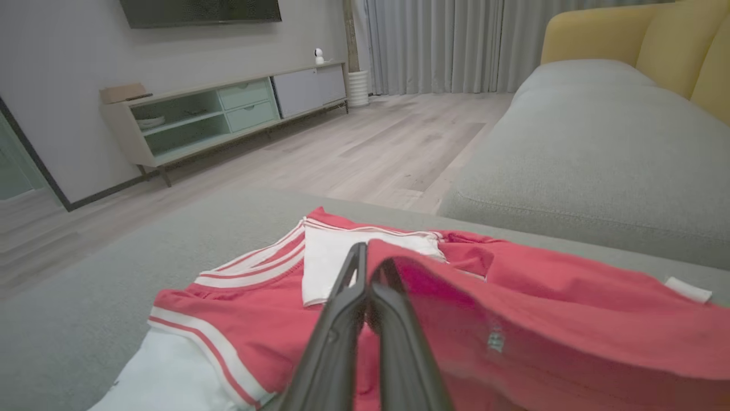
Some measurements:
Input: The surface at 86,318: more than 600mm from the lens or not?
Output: no
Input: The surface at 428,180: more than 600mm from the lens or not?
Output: yes
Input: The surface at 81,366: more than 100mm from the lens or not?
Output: yes
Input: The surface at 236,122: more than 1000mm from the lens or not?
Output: yes
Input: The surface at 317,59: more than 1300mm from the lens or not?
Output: yes
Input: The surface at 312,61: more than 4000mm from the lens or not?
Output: no
